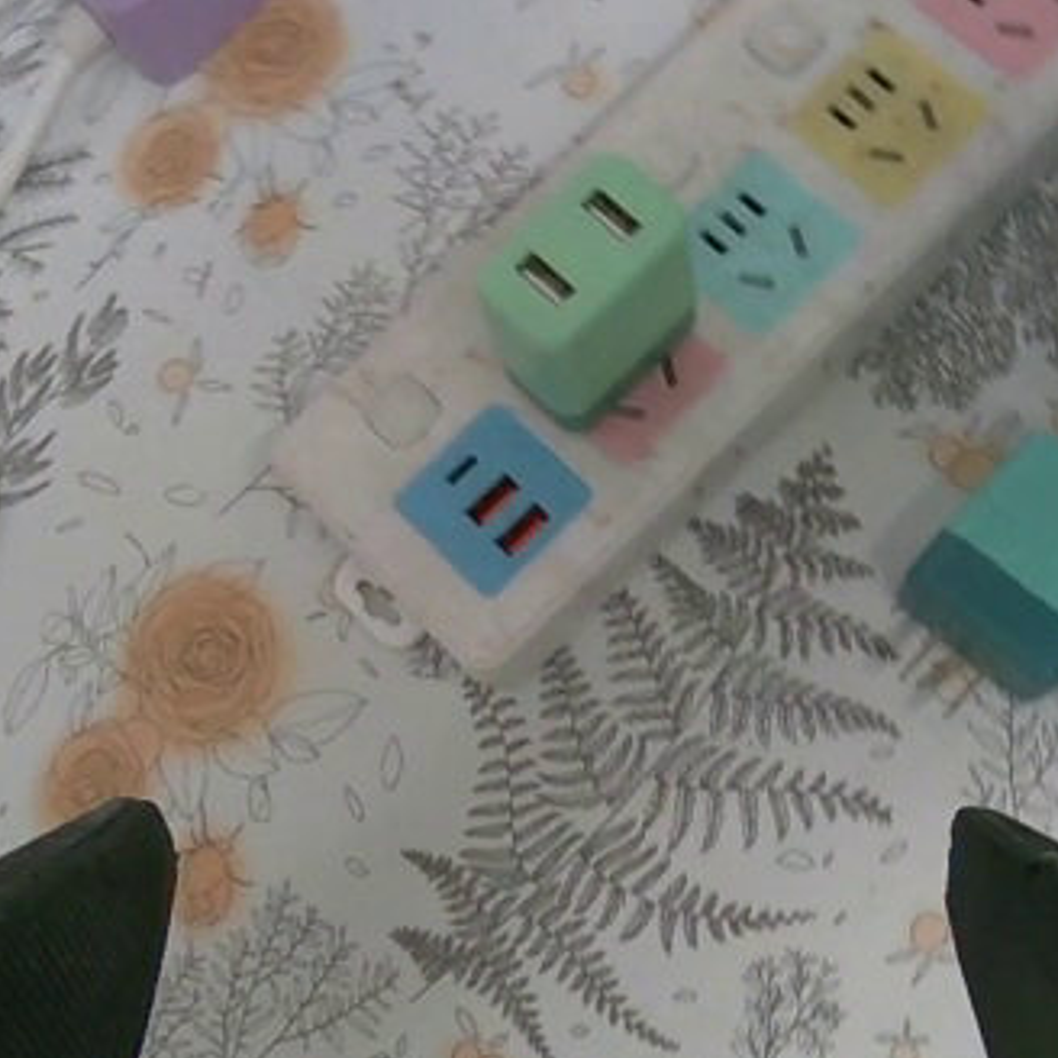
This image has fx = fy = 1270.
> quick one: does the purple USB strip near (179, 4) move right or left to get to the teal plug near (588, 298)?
right
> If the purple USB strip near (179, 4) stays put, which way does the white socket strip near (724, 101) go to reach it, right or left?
left
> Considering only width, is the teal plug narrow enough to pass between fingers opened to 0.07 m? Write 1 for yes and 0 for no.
1
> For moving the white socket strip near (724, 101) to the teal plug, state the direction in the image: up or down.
down
